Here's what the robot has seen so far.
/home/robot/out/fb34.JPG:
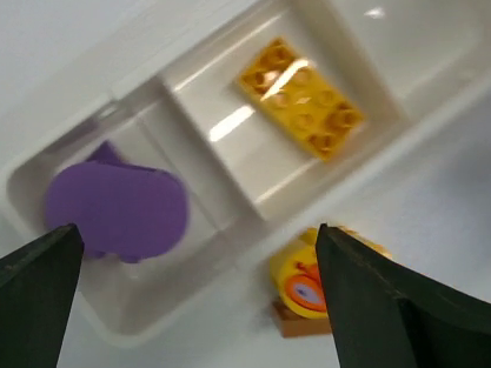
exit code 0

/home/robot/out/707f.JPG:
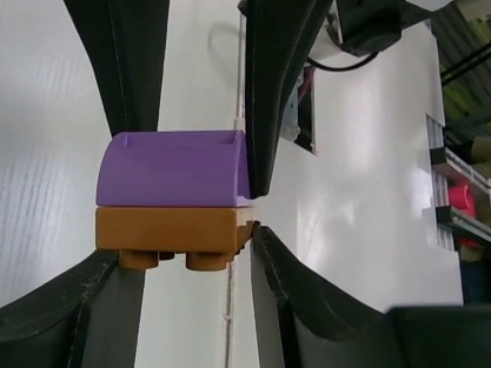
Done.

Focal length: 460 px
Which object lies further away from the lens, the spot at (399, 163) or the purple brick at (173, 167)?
spot at (399, 163)
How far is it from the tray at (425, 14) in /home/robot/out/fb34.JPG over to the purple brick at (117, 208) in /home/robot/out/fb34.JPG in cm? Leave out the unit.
20.2
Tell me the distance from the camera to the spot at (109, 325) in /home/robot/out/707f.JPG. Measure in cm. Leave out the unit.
9.7
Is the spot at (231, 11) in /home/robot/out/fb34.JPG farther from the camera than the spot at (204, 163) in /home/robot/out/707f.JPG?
yes
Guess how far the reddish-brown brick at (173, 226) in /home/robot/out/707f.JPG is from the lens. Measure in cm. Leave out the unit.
9.9
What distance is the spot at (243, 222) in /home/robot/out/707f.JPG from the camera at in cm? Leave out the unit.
11.0
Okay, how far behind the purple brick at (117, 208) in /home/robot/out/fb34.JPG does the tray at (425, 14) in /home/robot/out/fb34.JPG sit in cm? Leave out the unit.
6.9
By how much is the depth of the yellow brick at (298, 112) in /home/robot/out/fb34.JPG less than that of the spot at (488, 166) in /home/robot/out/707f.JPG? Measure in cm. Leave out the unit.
185.8
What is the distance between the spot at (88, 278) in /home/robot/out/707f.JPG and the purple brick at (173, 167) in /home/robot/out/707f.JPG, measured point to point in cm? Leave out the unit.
3.0
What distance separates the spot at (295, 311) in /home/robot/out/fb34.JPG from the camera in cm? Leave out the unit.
24.0
